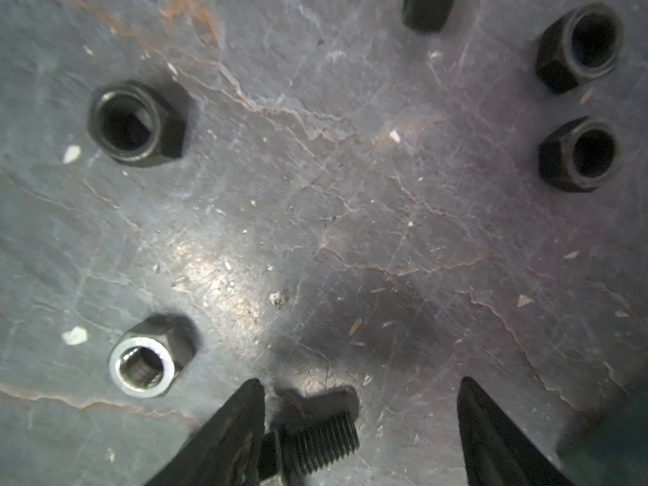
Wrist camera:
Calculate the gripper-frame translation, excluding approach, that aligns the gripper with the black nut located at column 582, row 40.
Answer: 0.073 m right, then 0.101 m up
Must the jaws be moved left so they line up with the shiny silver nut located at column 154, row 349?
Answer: Yes
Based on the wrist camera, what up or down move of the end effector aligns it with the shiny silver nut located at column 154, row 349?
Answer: 0.015 m up
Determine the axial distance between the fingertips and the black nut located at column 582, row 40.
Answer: 0.045 m
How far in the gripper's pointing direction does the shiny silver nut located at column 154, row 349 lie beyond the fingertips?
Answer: 0.007 m
